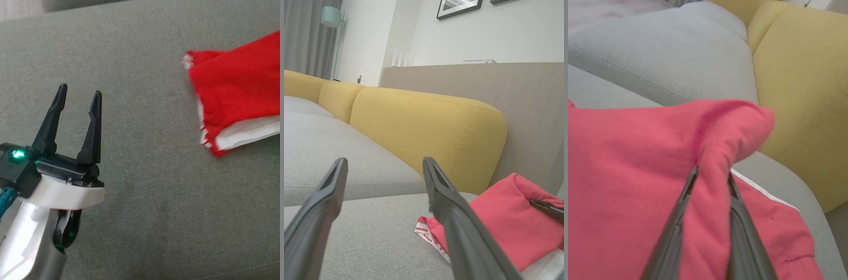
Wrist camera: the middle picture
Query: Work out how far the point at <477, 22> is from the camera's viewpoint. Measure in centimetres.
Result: approximately 143.1 cm
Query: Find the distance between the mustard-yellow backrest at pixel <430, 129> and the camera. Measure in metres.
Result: approximately 0.832 m
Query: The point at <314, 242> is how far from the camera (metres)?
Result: approximately 0.056 m
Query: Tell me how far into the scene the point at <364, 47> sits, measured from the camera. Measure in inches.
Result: approximately 85.5 in
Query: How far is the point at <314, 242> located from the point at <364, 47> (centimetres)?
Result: approximately 248.8 cm
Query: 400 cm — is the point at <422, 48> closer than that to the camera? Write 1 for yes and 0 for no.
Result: 1
